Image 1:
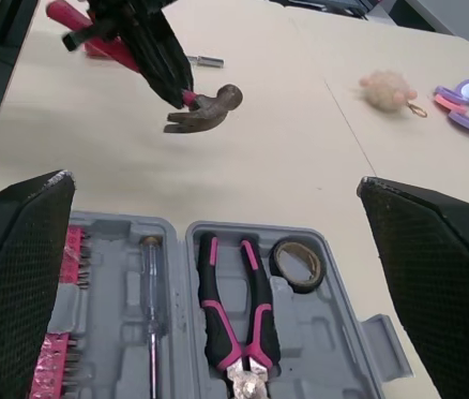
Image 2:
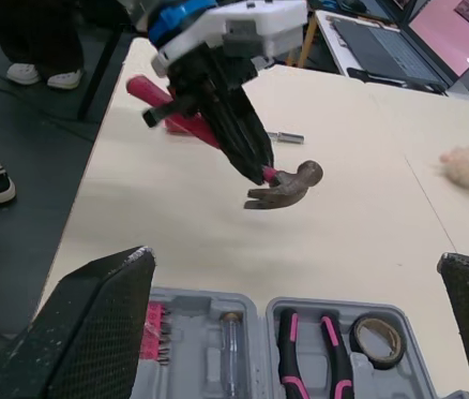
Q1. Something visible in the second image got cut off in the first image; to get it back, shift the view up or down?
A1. up

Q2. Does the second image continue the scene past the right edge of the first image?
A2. no

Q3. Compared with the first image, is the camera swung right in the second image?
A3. no

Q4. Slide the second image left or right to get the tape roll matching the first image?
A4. left

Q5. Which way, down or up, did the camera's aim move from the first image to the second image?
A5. up

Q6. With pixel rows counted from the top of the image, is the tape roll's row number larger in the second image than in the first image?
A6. yes

